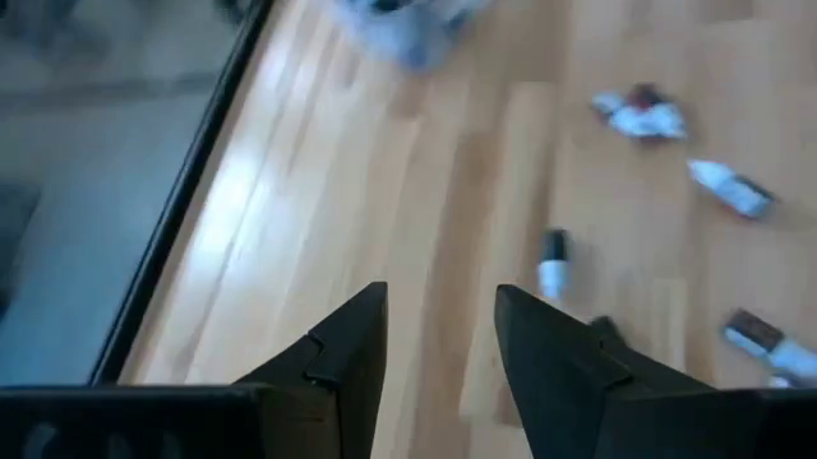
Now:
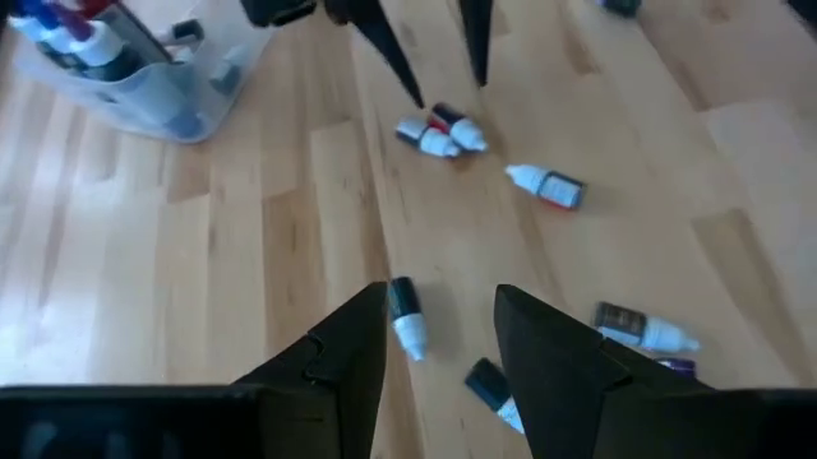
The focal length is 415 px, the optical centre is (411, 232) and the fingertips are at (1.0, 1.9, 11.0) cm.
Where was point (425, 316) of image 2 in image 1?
[569, 265]
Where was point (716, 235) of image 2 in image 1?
out of view
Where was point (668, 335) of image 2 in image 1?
[802, 358]
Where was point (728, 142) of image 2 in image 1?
out of view
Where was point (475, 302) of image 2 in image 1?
[614, 271]
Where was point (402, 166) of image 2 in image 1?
[586, 134]
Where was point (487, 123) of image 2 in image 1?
[692, 113]
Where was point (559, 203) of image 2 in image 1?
[734, 208]
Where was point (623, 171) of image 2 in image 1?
out of view
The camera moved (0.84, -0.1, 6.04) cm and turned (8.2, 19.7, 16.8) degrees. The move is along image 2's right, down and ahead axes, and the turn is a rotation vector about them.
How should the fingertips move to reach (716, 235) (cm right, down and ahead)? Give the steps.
In image 1: out of view, so can't triangulate
Depth by eye ≈ 24.1 cm
Right of the camera ≈ 18.0 cm
Down from the camera ≈ 0.1 cm
Offset = (right, down, depth) - fingertips = (18.0, 0.1, 24.1) - (1.0, 1.9, 11.0) = (17.0, -1.8, 13.1) cm
If I closed now, would that point be between the fingertips? no
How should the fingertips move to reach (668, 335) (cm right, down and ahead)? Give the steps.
In image 1: (802, 358)
Lens distortion: small
Corrected for the turn = (802, 358) rotated by (-8.2, -19.7, -16.8) degrees = (623, 310)
Shift in x = 623 - 668 = -45 px
Pixels from centre = 623 - 411 = 212 px
Depth = (focal length × move right - pixels from centre × move ahead) / shift = (415 × 0.84 - 212 × 6.04) / (-45) = (348.6 - 1280.48) / (-45) = -931.88 / (-45) = 20.7 cm
Right of the camera ≈ 13.0 cm
Down from the camera ≈ 5.2 cm
Offset = (right, down, depth) - fingertips = (13.0, 5.2, 20.7) - (1.0, 1.9, 11.0) = (12.0, 3.3, 9.7) cm
If I closed now, would that point be between the fingertips? no
